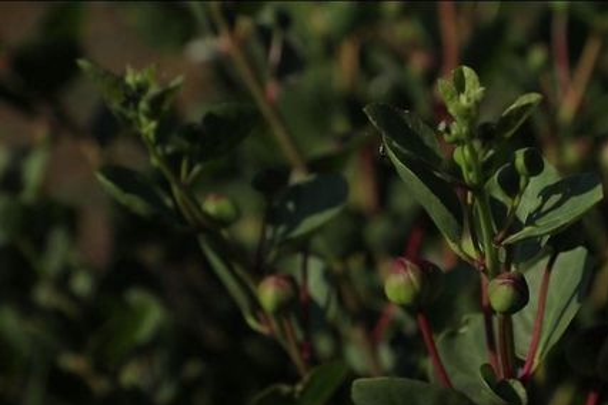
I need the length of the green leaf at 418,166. 3.2 cm.
